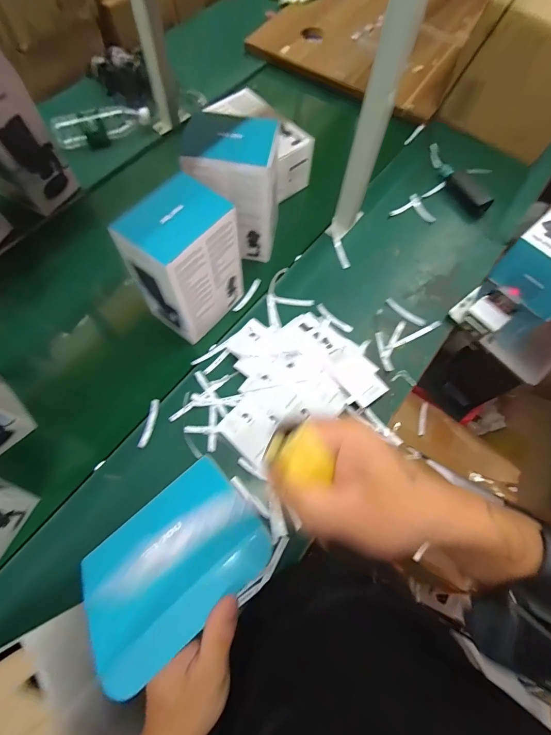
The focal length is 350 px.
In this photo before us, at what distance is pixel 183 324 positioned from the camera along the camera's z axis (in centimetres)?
61.7

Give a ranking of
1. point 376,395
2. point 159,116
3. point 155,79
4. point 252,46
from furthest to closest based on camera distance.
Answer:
point 252,46 > point 159,116 > point 155,79 > point 376,395

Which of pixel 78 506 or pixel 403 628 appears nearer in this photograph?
pixel 403 628

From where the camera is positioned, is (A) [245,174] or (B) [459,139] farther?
(B) [459,139]

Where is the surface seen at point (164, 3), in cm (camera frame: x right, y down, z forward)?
(-37.2, -121.4, 115.6)

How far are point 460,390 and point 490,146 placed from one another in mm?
663

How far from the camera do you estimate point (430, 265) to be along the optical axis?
2.552 feet

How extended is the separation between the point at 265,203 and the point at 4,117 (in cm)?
49.6

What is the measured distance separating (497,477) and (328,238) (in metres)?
0.647

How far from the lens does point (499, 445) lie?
1397 millimetres

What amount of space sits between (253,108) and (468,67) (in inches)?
21.24

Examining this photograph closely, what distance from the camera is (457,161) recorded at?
0.889 metres

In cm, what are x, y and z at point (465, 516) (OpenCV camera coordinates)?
(11.0, 8.7, 20.0)

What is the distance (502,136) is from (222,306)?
0.888 m

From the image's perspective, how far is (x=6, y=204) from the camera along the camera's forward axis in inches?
29.09

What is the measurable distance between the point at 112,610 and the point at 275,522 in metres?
0.308

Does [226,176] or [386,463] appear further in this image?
[226,176]

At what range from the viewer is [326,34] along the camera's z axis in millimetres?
1083

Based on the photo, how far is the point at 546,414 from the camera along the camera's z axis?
136.6 centimetres

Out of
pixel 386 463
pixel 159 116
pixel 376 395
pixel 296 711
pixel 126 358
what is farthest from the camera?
pixel 126 358

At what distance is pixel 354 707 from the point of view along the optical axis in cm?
28.9

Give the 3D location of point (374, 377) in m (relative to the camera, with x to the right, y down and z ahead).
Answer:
(0.186, 0.018, 0.652)

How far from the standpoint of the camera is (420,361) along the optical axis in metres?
0.673
